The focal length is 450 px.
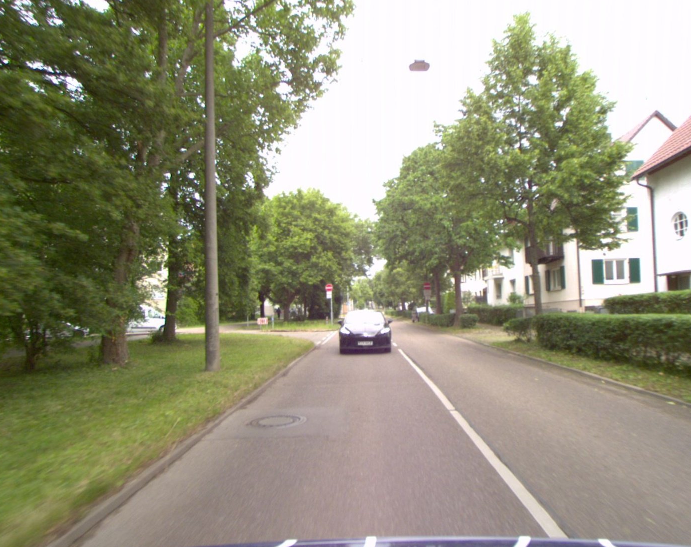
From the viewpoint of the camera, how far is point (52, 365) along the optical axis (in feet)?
49.9

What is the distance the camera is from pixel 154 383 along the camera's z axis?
34.1 ft

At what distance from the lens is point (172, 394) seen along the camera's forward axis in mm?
8676

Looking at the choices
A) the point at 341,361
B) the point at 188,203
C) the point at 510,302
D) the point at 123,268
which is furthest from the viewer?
the point at 510,302

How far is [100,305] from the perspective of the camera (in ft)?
28.2

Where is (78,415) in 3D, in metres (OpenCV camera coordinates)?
(-4.29, 2.32, 7.46)

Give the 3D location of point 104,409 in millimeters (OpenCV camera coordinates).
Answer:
(-4129, 2364, 7945)

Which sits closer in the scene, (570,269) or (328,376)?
(328,376)

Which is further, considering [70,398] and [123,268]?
[123,268]

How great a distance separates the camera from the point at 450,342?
67.4 feet

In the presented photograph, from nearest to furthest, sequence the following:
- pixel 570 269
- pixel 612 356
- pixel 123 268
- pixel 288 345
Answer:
pixel 612 356
pixel 123 268
pixel 288 345
pixel 570 269

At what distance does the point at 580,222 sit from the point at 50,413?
15097mm

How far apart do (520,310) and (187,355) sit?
1948 cm

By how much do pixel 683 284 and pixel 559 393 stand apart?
12361 mm

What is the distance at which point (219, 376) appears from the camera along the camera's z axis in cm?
1086

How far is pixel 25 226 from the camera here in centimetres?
664

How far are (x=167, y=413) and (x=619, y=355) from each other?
9155 millimetres

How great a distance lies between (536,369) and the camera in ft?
36.9

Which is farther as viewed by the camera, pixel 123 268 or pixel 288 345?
pixel 288 345

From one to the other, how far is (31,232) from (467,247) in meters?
24.8

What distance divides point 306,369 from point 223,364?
2599 mm

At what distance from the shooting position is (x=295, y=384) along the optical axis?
10.2 meters

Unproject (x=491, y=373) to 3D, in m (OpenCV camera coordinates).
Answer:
(3.64, 2.48, 10.84)
